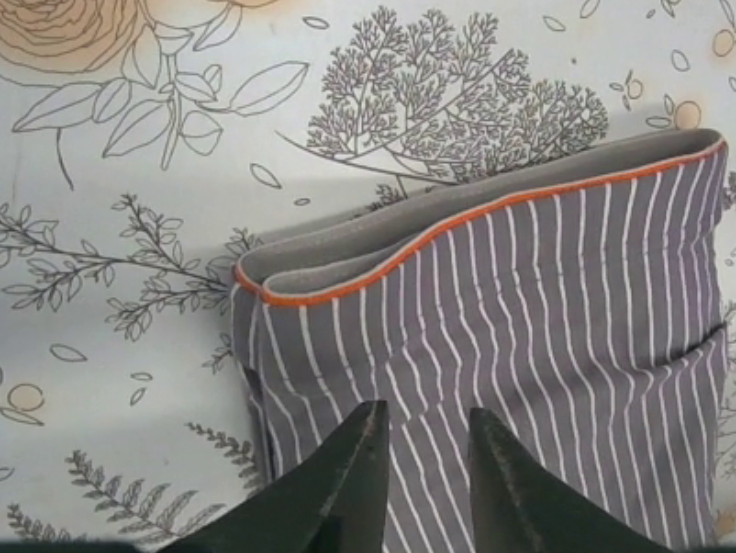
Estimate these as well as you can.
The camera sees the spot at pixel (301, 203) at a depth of 18.4 centimeters.
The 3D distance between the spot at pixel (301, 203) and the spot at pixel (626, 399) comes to 12.8 centimeters.
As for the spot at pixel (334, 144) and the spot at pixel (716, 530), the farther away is the spot at pixel (716, 530).
